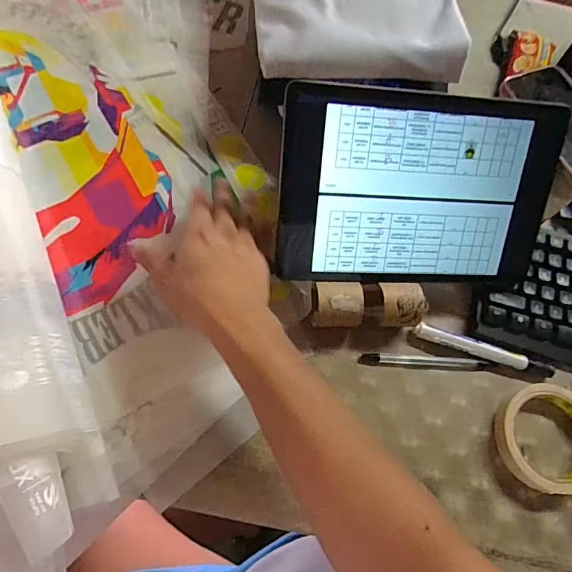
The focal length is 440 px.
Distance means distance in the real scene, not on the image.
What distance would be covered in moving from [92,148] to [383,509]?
1.410 feet

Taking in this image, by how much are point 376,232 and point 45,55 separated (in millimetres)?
428

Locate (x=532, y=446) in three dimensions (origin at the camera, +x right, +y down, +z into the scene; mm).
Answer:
(232, 151, 410)

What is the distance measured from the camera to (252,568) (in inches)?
19.22

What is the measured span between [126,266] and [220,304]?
149 millimetres

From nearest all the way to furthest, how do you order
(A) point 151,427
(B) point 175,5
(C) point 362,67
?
(A) point 151,427
(C) point 362,67
(B) point 175,5

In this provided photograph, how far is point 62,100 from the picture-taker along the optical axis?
48.2 cm

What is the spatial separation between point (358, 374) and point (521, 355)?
16.7 cm

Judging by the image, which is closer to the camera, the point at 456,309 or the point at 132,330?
the point at 132,330

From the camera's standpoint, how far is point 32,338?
31.0cm

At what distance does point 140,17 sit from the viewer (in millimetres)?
548

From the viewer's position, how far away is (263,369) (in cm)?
30.3

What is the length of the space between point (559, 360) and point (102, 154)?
0.51 m

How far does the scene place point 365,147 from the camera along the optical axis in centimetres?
37.2

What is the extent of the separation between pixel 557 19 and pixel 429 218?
0.47 m

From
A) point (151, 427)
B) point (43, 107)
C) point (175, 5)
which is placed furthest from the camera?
point (175, 5)

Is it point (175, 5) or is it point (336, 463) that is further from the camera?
point (175, 5)

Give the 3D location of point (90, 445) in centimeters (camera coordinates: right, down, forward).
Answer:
(-13.7, 11.3, 30.8)

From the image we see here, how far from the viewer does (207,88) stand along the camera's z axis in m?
0.51

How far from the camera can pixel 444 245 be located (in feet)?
1.36

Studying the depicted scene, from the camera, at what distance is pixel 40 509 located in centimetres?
29.5

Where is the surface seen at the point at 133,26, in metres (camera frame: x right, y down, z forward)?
(-0.184, -0.315, 0.540)

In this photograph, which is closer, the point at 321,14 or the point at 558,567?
the point at 558,567
